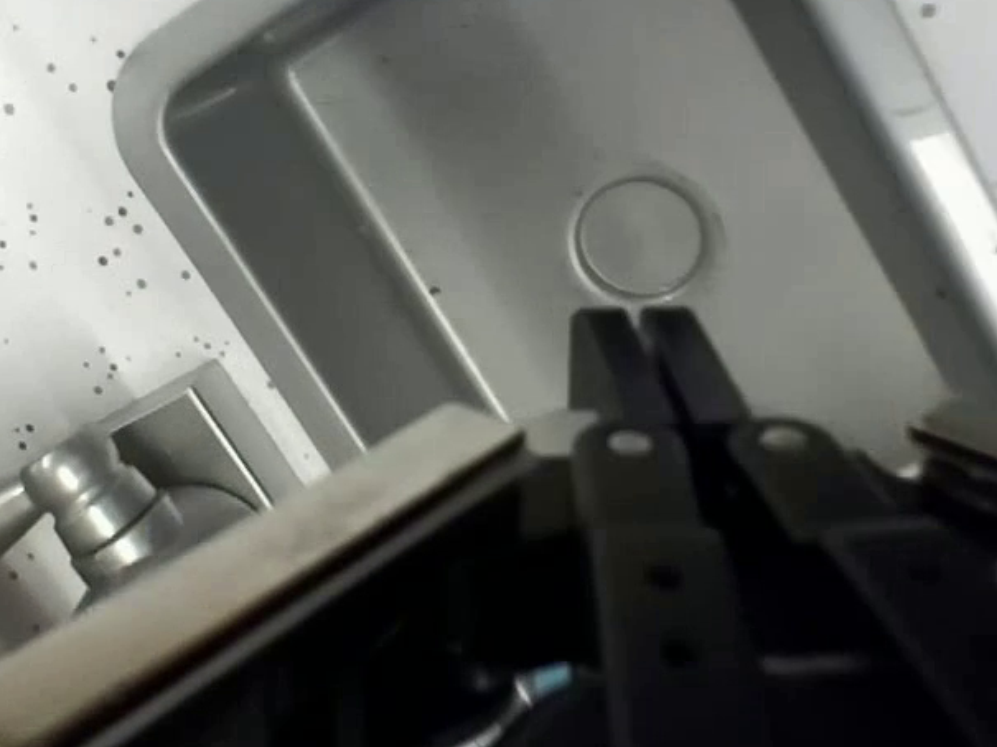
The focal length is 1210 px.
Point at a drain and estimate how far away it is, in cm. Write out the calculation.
Location: (641, 225)
Opposite edges: (574, 238), (704, 238)
Span in pixels = 704 - 574 = 130 px
Real span ≈ 4.0 cm
Distance = focal length × real span / span in pixels = 1210 × 4.0 / 130 = 37.2 cm
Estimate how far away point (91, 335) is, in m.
0.37
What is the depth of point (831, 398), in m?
0.38
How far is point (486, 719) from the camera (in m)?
0.12
